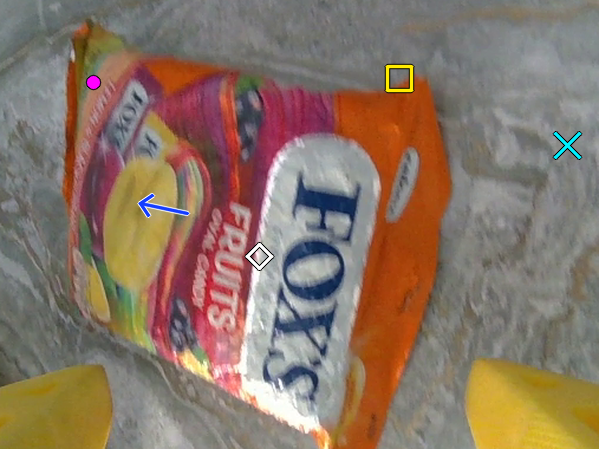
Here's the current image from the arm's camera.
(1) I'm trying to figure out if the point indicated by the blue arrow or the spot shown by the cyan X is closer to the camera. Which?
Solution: spot shown by the cyan X
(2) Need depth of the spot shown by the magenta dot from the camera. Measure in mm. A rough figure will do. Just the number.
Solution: 174
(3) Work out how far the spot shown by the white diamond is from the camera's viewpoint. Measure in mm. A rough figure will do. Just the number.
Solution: 148
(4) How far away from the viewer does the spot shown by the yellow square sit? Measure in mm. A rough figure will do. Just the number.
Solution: 156
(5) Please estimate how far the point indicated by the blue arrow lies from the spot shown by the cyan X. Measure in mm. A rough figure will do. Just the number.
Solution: 144
